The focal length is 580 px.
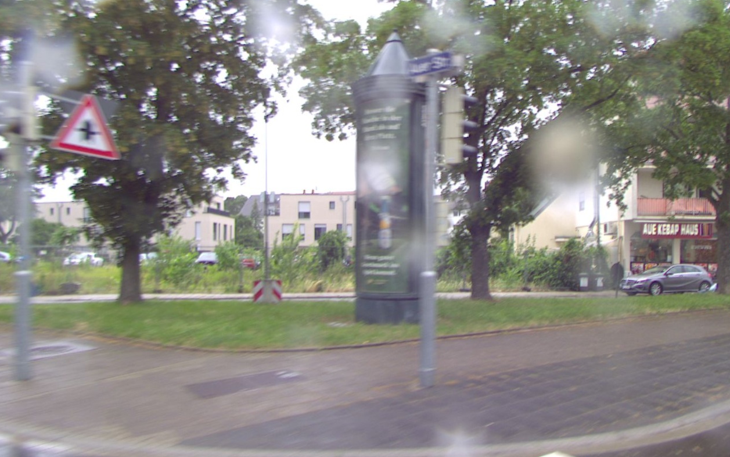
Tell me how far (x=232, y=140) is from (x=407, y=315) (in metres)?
6.19

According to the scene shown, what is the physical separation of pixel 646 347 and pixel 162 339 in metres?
7.18

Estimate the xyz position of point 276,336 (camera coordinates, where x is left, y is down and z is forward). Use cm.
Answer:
(130, 154, 851)

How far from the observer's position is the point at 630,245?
34847 millimetres

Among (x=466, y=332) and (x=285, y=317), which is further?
(x=285, y=317)

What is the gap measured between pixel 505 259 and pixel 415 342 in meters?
26.9

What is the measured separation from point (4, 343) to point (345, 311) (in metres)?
6.05

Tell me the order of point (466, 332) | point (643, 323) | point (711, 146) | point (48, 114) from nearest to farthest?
point (48, 114)
point (466, 332)
point (643, 323)
point (711, 146)

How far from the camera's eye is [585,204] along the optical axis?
40.1 metres

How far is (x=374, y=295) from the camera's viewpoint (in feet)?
34.2

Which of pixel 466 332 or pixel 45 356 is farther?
pixel 466 332

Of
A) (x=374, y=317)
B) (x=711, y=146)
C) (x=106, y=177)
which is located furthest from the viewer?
(x=711, y=146)

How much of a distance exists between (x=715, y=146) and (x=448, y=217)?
53.9 feet

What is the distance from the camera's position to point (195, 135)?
519 inches

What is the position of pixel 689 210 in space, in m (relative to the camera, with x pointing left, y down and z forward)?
(-18.64, -1.00, 32.31)

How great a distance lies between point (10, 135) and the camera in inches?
269

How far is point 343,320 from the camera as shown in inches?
436

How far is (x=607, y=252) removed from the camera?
1149 inches

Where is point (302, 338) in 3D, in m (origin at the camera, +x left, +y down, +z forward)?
(0.89, 1.52, 8.30)

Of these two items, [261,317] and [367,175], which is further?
[261,317]

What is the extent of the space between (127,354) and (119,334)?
4.42ft

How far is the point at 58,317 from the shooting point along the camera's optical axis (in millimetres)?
11352

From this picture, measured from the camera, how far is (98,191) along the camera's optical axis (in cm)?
1291
